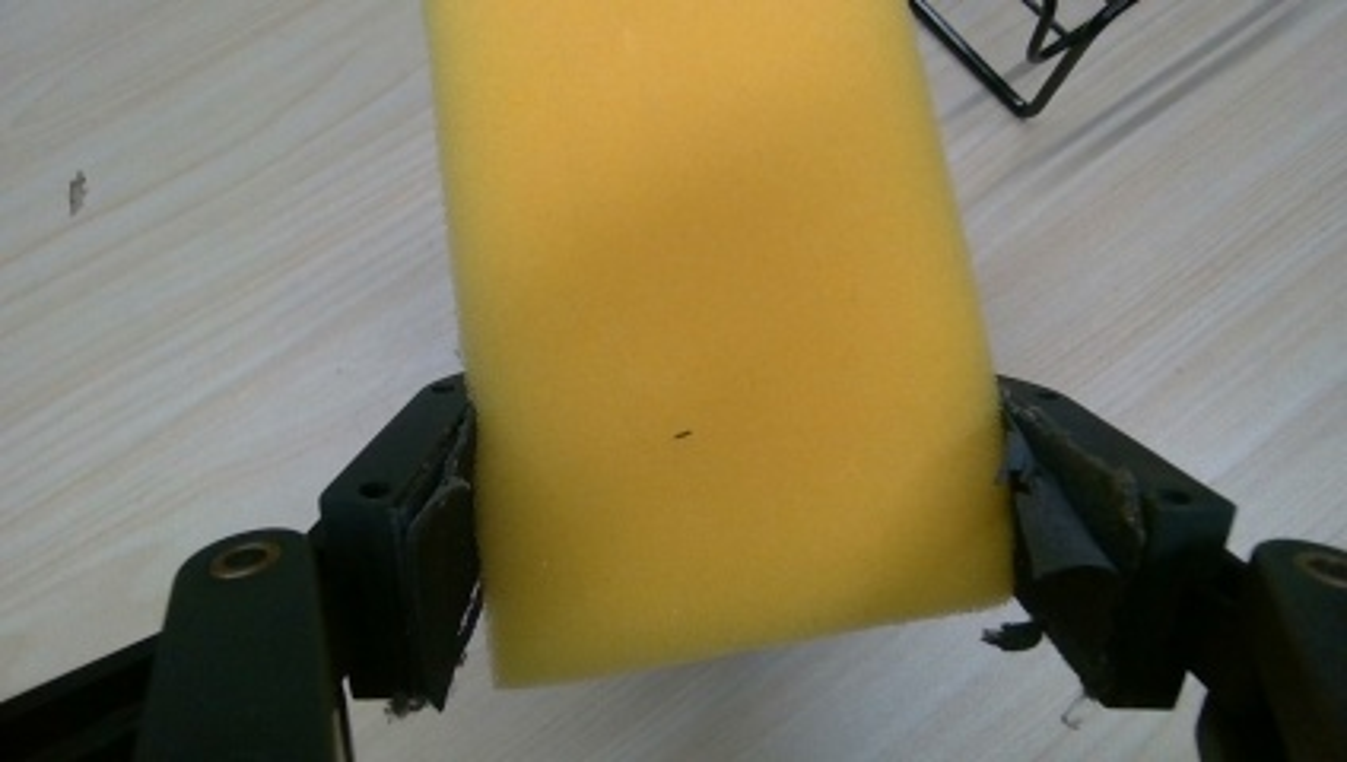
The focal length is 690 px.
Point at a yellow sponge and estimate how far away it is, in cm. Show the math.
Location: (741, 500)
Edge pixels: (466, 344), (972, 293)
Size in the image = √((972 - 466)² + (344 - 293)²) = 509 px
Actual size ≈ 6.7 cm
Depth = focal length · actual size / size in the image = 690 · 6.7 / 509 = 9.1 cm
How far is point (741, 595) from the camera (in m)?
0.08
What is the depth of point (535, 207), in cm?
9.0
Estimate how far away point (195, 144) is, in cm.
22.8
